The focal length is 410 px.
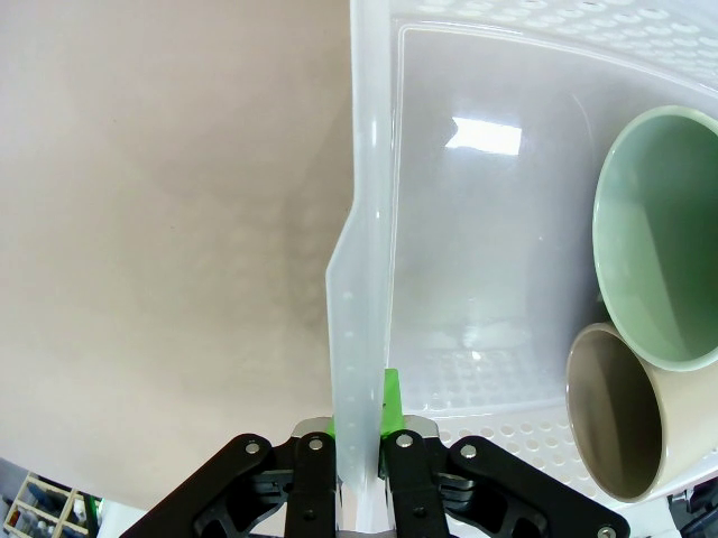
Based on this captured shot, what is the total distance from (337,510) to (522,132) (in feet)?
0.451

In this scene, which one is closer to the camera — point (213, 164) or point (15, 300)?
point (213, 164)

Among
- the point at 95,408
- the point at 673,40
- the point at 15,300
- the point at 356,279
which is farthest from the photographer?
the point at 95,408

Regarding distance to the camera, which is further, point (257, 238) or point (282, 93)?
point (257, 238)

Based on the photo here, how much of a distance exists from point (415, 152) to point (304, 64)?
0.051 m

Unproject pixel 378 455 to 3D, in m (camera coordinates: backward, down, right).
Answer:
(-0.104, 0.049, 0.006)

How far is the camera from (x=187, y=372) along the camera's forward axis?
0.665 feet

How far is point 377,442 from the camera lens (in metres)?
0.102

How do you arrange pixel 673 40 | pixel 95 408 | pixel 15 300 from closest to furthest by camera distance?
1. pixel 673 40
2. pixel 15 300
3. pixel 95 408

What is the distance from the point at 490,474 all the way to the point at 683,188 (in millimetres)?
156

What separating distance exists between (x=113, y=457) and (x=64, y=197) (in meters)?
0.221

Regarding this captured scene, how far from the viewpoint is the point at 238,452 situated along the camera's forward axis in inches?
3.67

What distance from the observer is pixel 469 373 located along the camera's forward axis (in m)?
0.198

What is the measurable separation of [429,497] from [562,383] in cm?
16.2

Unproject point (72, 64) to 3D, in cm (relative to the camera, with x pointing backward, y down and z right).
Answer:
(-12.0, -8.5, -11.6)

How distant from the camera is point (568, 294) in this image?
6.89 inches

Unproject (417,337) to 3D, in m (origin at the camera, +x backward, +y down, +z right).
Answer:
(-0.187, 0.030, 0.028)

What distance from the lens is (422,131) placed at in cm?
13.9

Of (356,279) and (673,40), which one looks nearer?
(356,279)

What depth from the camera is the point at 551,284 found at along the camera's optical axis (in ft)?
0.564

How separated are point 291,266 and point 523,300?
0.105 metres

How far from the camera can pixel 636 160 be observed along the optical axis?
0.445 feet

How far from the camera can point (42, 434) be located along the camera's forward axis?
0.257 meters
